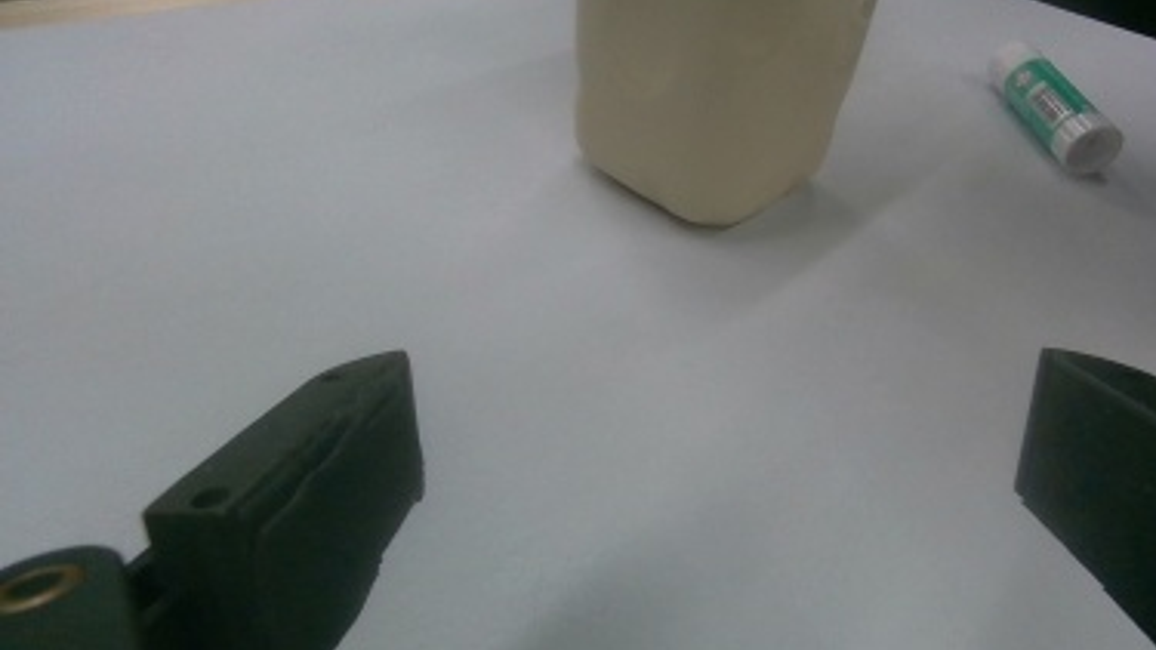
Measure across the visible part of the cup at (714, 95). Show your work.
Actual span: about 9.4 cm
Edge pixels: (578, 95), (843, 95)
Apparent span = 843 - 578 = 265 px
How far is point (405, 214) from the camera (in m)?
0.23
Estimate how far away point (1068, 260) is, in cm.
25.9
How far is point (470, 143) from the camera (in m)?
0.27
